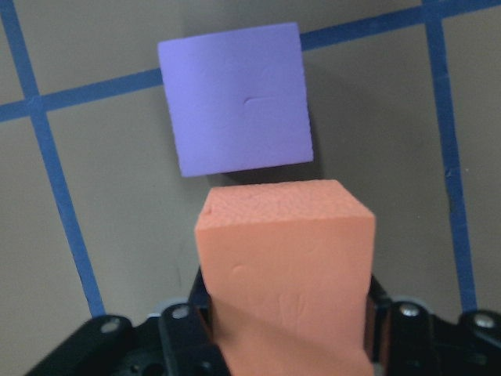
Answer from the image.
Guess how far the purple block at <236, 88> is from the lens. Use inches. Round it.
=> 6
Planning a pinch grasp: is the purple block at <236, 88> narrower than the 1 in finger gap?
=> No
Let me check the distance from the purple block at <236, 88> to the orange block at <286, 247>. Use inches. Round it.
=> 3
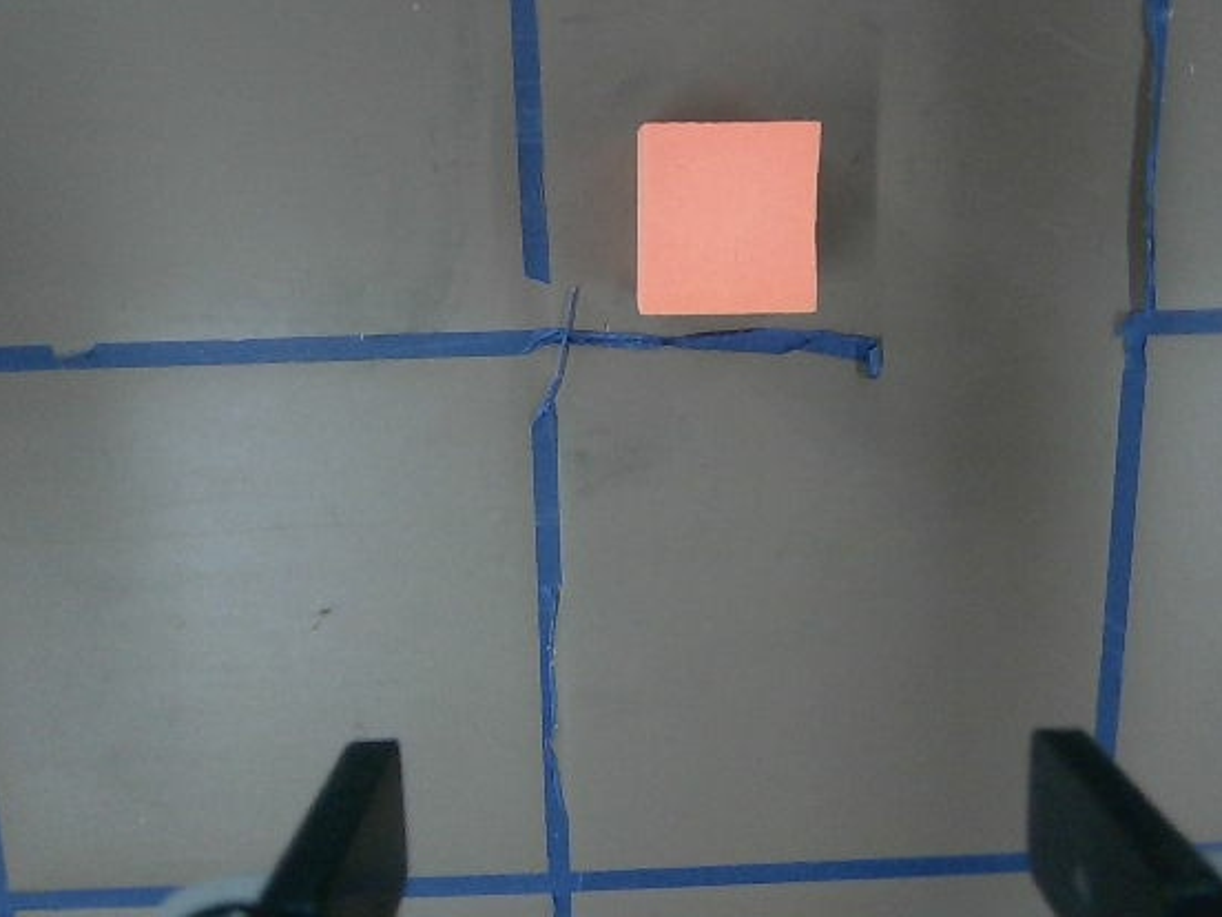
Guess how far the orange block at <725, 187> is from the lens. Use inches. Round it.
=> 13
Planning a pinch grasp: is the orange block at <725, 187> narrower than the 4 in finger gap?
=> Yes
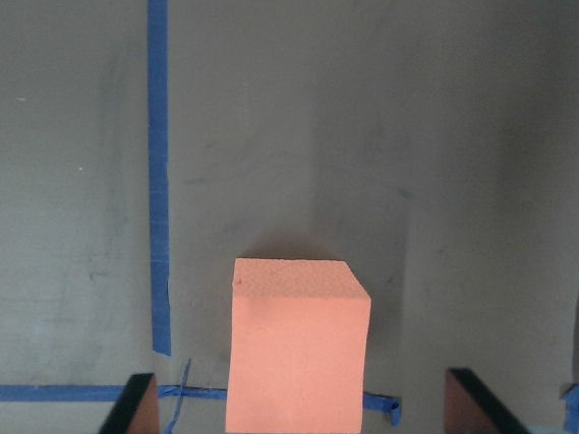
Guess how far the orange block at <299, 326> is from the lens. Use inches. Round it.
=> 8
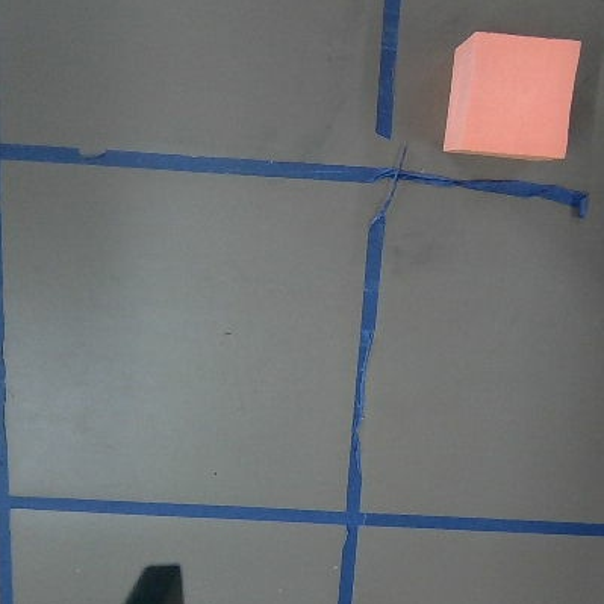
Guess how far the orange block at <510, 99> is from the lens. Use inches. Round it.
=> 15
